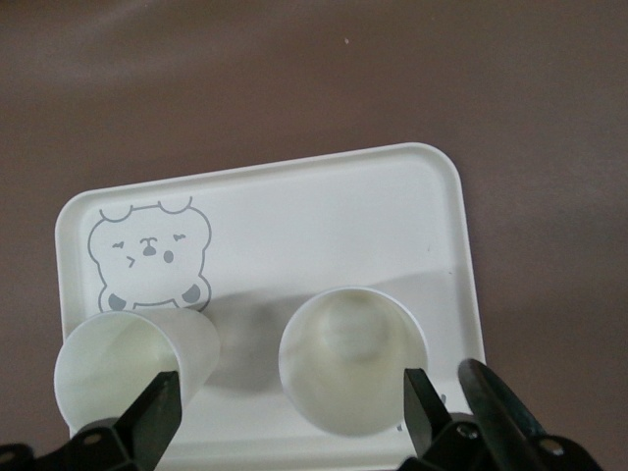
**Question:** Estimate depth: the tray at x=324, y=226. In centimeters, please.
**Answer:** 28.2 centimeters.

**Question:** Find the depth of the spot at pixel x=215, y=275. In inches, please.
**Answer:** 11.5 inches.

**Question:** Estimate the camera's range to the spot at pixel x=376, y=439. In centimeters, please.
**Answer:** 26.9 centimeters.

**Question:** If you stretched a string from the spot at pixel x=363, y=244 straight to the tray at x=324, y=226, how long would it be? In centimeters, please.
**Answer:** 3.2 centimeters.

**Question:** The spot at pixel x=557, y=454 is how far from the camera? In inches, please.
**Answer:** 3.6 inches.

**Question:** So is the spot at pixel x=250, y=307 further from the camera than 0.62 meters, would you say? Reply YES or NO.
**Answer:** NO.

